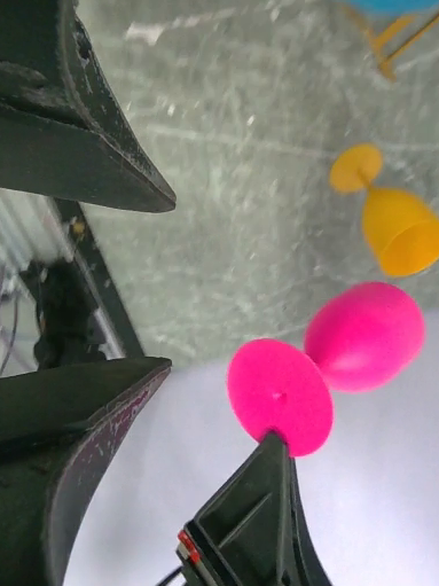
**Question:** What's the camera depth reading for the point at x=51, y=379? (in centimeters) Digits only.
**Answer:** 11.1

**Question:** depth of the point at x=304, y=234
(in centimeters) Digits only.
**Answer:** 67.6

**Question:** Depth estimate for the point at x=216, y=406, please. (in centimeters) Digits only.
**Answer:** 86.1

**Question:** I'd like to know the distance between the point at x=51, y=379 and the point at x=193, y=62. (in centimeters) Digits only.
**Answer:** 43.3

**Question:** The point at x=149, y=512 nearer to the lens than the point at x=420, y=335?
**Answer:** no

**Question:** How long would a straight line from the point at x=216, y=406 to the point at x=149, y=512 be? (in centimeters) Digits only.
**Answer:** 21.6

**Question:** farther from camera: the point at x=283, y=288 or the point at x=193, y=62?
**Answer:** point at x=283, y=288

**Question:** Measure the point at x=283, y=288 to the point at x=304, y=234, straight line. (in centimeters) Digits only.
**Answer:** 11.9

